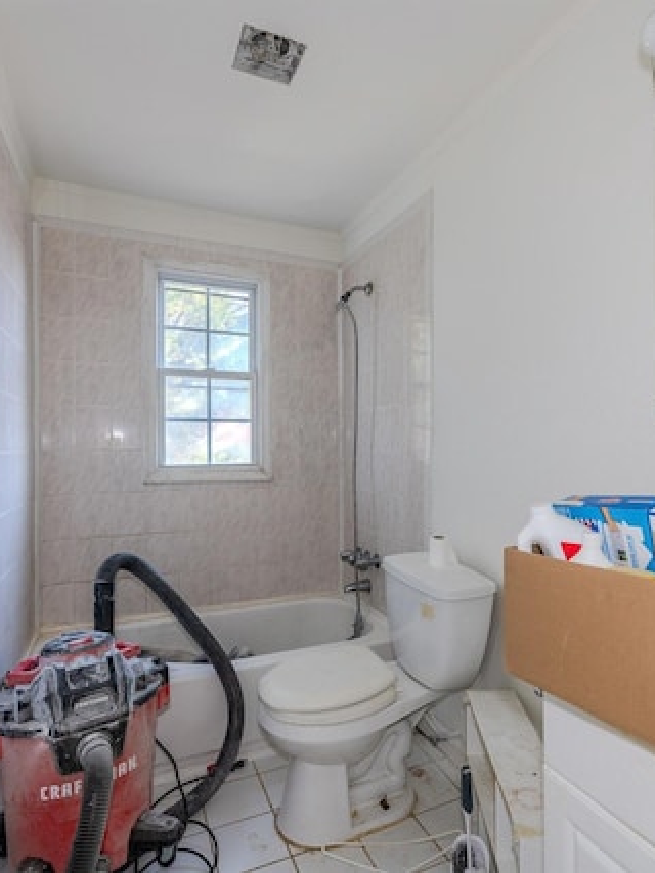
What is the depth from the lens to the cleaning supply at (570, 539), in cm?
85.8
